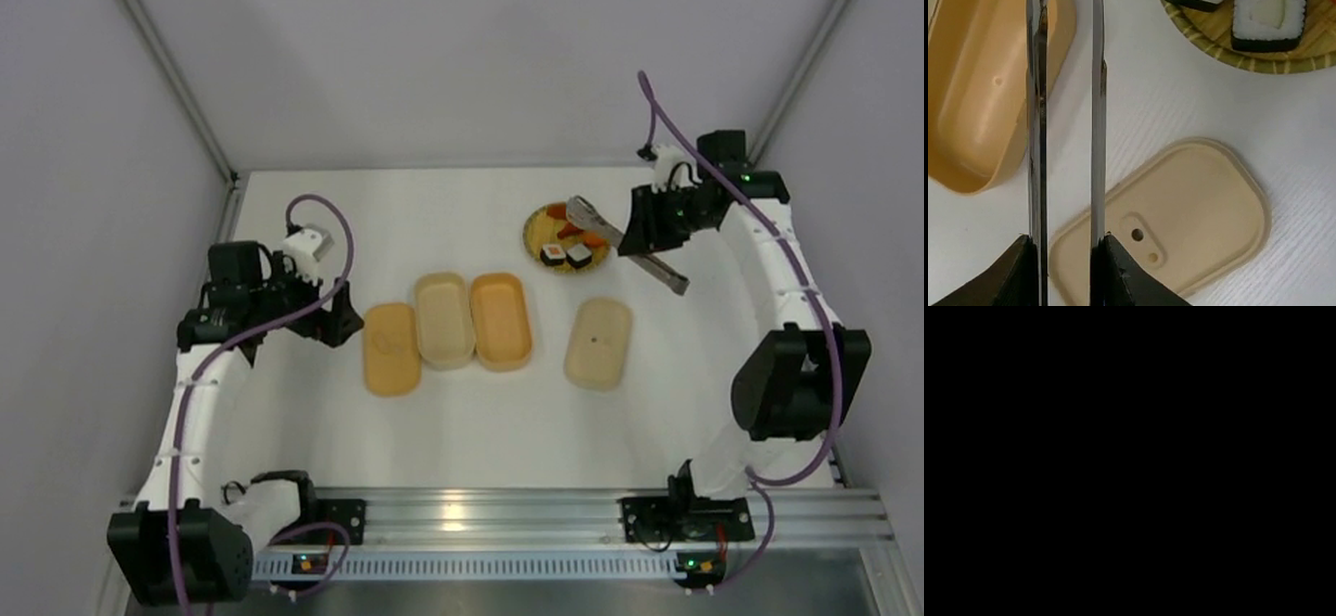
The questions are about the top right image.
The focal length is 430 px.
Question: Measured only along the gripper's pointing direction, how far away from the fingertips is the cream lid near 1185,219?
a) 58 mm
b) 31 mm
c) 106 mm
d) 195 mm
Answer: c

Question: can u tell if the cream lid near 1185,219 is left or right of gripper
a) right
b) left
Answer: a

